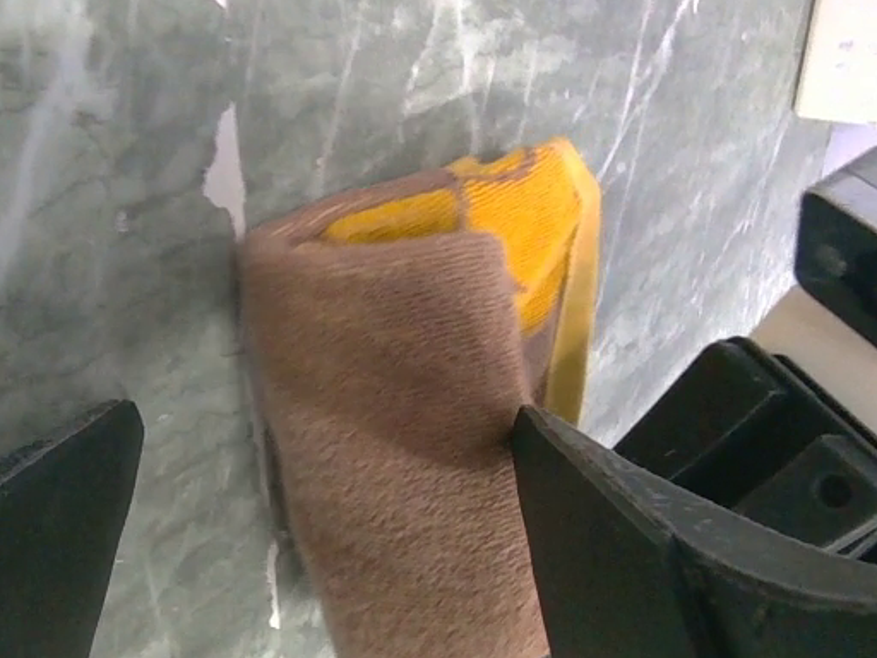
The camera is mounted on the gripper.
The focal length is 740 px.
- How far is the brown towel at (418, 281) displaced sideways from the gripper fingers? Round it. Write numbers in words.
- Two centimetres to the right
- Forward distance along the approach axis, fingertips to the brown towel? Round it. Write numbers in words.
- Two centimetres
